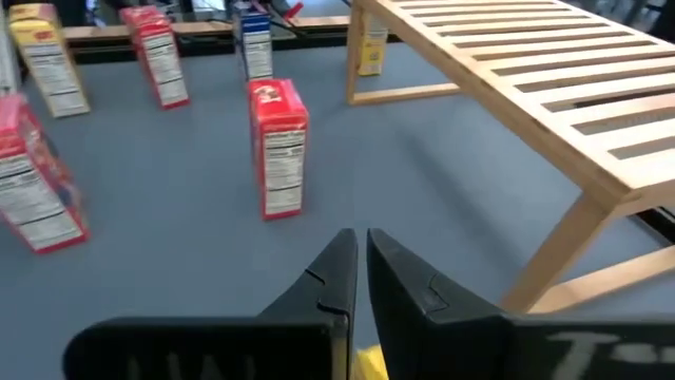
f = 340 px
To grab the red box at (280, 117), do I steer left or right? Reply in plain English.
Left, judging by the image.
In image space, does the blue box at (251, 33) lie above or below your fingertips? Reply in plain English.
In the frame, the blue box at (251, 33) is above the fingertips.
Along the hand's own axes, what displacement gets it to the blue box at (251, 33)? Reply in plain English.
12.8 centimeters to the left, 9.0 centimeters up and 41.8 centimeters forward in the hand's frame.
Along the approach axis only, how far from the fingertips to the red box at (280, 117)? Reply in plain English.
18.8 centimeters in the pointing direction.
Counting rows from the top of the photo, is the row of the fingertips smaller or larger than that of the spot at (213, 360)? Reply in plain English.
The row number is smaller for the fingertips.
